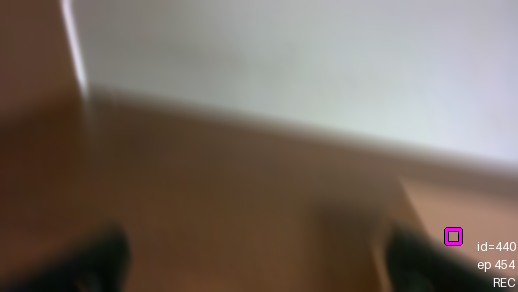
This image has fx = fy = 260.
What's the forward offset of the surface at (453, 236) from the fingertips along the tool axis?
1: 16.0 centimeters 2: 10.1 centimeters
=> 2
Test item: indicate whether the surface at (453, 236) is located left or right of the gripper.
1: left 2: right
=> 2
